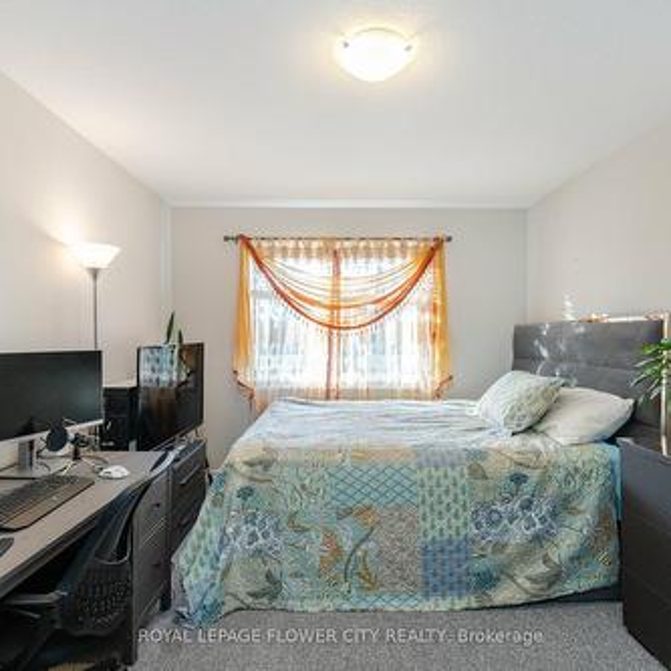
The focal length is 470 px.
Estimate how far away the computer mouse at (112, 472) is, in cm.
197.6
